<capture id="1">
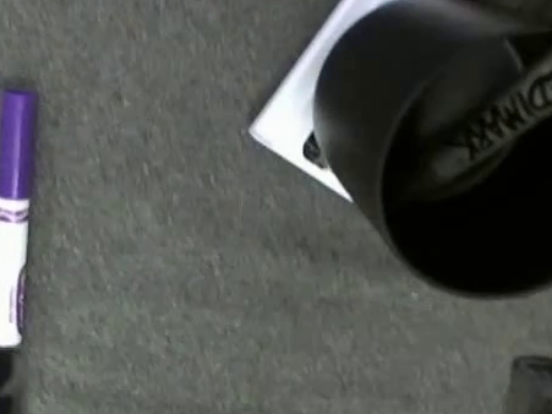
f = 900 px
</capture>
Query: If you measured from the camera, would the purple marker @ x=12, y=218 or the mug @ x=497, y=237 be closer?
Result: mug
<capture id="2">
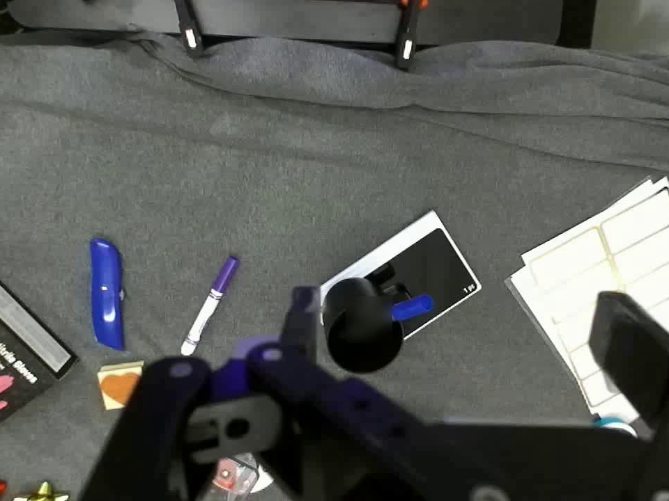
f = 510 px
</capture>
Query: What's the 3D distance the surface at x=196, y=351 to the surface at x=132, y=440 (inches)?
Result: 23.4
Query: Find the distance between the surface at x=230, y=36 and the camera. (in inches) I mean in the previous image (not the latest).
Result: 14.9
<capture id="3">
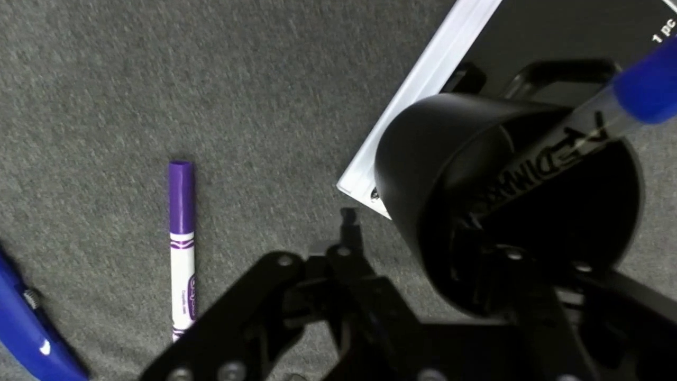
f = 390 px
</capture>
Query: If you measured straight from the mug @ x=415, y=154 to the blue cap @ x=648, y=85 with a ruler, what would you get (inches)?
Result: 3.1
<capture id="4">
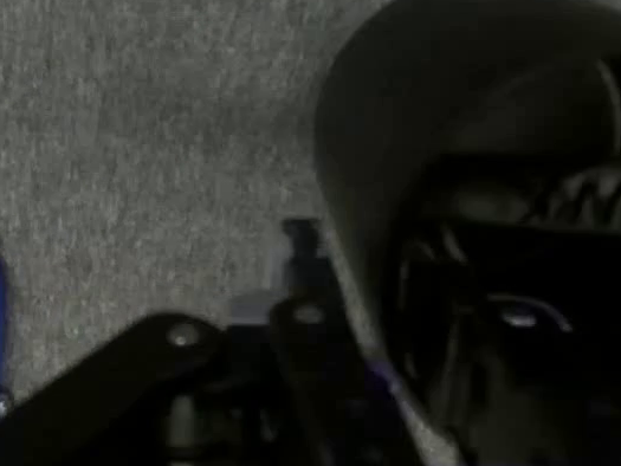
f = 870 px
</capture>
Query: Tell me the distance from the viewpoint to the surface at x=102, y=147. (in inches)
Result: 9.7
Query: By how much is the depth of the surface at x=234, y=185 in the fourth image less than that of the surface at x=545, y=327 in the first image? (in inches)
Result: 7.8
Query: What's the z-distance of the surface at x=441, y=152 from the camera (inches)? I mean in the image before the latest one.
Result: 5.6
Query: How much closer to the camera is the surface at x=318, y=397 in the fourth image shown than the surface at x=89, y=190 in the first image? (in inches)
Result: 11.4
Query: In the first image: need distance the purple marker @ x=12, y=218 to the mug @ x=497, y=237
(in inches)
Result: 7.6
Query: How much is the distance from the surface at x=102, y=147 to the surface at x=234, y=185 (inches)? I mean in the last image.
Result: 1.6
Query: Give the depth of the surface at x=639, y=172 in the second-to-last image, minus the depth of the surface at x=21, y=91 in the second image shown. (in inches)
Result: -17.2
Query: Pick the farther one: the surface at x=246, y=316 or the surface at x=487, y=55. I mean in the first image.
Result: surface at x=246, y=316
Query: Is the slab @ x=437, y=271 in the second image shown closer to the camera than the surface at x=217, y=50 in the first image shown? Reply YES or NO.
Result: NO
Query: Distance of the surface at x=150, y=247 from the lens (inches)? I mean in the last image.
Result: 10.2
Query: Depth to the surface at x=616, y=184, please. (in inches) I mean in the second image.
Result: 25.0
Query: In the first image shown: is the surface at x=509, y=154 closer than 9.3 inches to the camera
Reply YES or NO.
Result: NO
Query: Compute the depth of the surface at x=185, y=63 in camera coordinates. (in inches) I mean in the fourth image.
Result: 9.4
